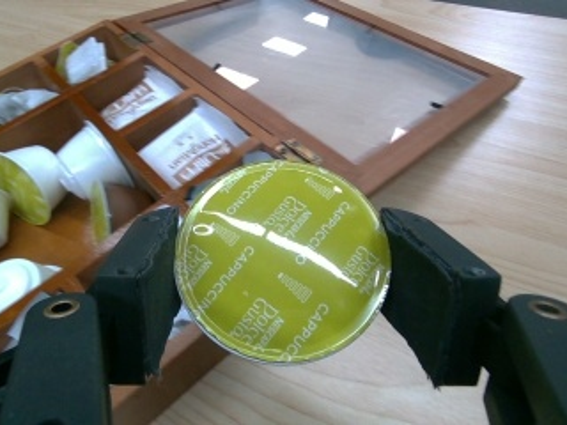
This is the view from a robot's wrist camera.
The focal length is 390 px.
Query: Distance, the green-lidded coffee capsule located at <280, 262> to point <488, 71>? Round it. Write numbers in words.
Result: twenty-nine centimetres
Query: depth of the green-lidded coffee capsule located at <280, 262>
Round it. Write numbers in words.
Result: eight centimetres
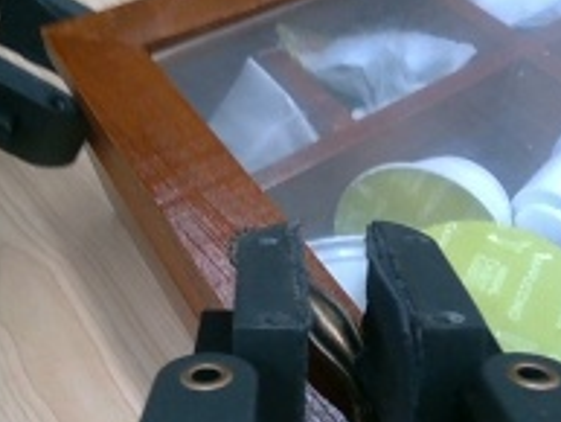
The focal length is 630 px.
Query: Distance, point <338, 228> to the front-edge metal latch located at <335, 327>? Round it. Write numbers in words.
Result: seven centimetres
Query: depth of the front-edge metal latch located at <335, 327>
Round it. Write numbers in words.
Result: ten centimetres
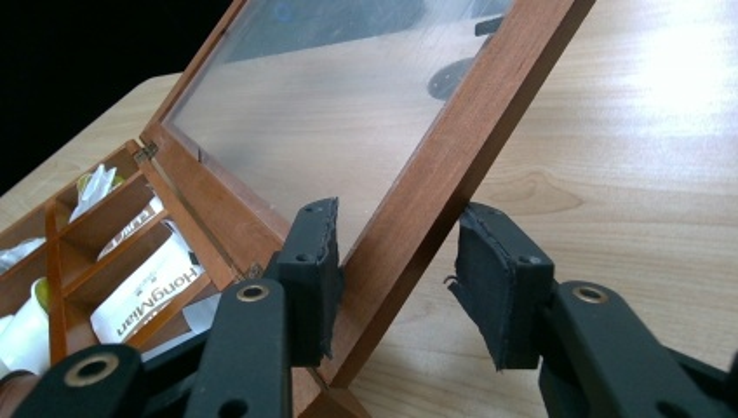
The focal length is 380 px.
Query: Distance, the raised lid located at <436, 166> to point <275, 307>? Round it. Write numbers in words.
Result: five centimetres
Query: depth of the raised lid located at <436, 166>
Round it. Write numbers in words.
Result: nine centimetres
